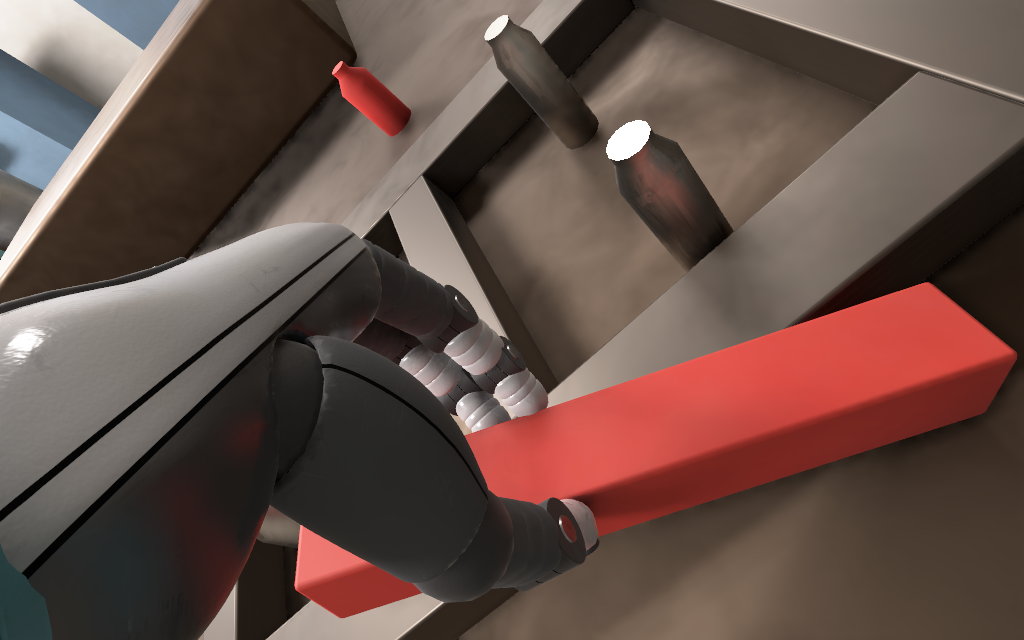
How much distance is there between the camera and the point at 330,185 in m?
0.63

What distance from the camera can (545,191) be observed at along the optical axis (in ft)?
1.21

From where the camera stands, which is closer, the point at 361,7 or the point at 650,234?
the point at 650,234

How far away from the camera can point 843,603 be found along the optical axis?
17.7 cm

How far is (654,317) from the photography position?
228 millimetres

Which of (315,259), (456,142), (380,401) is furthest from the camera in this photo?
(456,142)

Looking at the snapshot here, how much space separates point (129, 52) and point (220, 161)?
7476mm

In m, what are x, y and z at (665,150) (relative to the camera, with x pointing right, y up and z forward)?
(0.056, 0.062, 0.200)

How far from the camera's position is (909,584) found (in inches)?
6.66

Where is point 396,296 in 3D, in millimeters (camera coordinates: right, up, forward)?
(-31, 6, 145)

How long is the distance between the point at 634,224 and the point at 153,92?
715 millimetres

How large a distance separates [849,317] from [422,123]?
460 millimetres

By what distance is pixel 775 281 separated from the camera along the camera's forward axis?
0.662 ft

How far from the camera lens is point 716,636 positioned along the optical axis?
19.5 cm

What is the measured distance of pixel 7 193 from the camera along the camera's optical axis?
1.44 metres

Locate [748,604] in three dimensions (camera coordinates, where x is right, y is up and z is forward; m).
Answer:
(0.084, -0.101, 0.193)

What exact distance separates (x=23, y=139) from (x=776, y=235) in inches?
263.86

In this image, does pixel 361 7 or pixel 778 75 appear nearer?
pixel 778 75

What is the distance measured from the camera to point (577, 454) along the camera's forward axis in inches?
6.59

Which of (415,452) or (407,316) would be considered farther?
(407,316)

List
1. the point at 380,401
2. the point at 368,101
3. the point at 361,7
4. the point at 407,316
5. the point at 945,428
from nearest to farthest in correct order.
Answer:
1. the point at 380,401
2. the point at 407,316
3. the point at 945,428
4. the point at 368,101
5. the point at 361,7

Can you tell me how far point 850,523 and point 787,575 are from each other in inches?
1.10

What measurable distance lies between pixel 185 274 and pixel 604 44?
393mm
